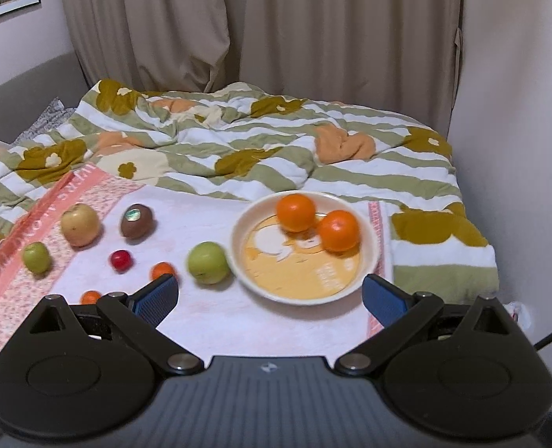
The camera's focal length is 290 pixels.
Camera-to-small green apple @ [35, 257] range?
About 13.6in.
How far back from the lens is the small red fruit @ [121, 260]?
Its depth is about 14.7in.
The rumpled striped flower quilt @ [264, 139] closer than the brown kiwi @ [137, 221]?
Nope
Between the point at [389, 346] and the yellow apple @ [80, 225], which is at greater depth?
the yellow apple @ [80, 225]
Camera distance of the cream plate @ [372, 237]?
That's 15.0in.
Depth of the large green apple @ [208, 262] from the viewer?
That's 13.6in.
which one closer to camera, the point at [285, 271] or the point at [421, 20]?
The point at [285, 271], by the look of it.
